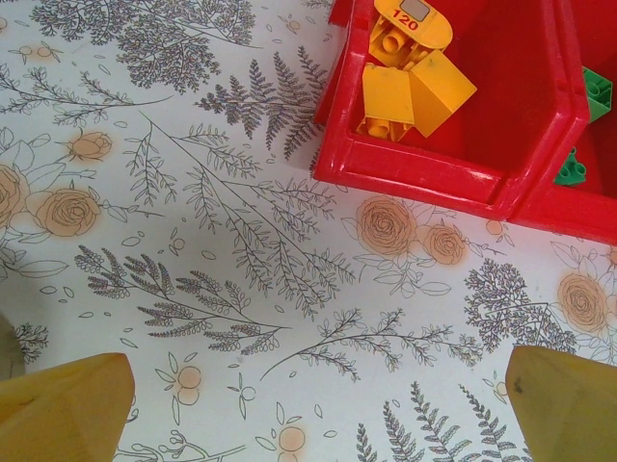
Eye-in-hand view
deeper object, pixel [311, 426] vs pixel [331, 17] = Pixel [331, 17]
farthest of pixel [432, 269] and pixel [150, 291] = Pixel [432, 269]
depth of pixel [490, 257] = 245 millimetres
